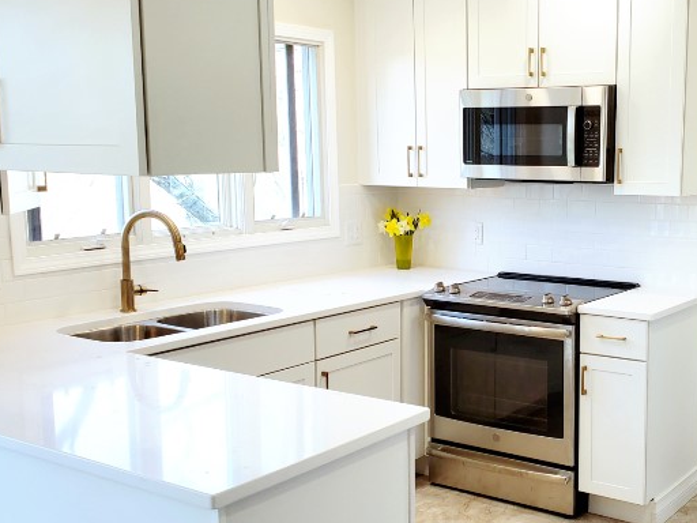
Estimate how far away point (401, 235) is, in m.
4.67
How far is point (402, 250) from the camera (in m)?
4.70
